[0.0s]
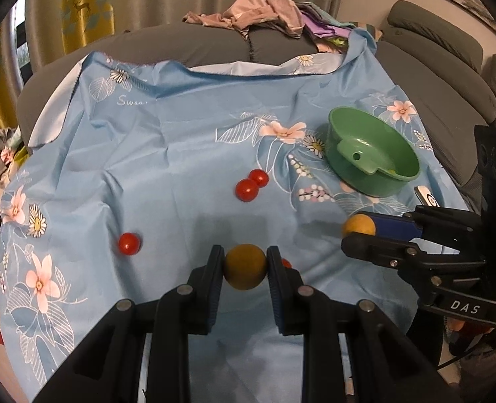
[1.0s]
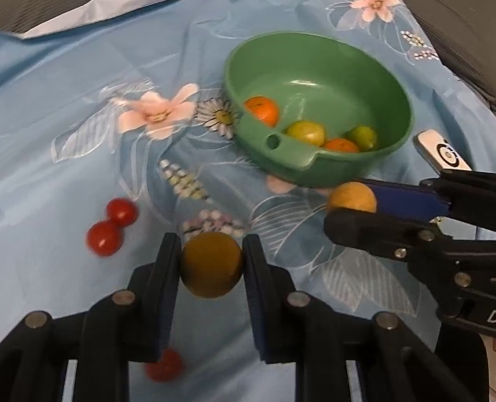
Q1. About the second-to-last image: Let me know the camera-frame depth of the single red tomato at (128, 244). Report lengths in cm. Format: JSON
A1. {"value_cm": 20.4}

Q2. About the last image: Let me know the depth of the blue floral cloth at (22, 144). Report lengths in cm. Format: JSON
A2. {"value_cm": 27.6}

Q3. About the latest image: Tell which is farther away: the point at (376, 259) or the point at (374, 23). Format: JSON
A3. {"value": "point at (374, 23)"}

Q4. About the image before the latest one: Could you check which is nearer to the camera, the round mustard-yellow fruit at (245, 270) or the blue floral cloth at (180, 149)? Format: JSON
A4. {"value": "round mustard-yellow fruit"}

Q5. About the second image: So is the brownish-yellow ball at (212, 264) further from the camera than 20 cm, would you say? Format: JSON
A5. {"value": false}

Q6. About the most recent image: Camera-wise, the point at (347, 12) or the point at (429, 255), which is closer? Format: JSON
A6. {"value": "point at (429, 255)"}

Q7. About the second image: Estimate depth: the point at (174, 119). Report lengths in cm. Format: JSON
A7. {"value_cm": 29.2}

